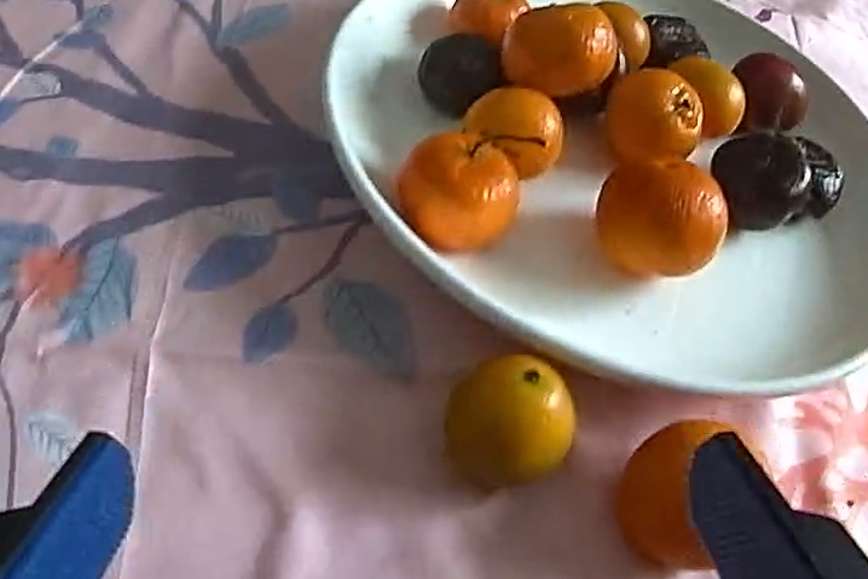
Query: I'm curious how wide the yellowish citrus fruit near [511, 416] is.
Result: approximately 35 mm
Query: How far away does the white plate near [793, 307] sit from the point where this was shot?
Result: approximately 256 mm
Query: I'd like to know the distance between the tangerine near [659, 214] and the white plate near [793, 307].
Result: approximately 79 mm
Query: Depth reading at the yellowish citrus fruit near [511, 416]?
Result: approximately 187 mm
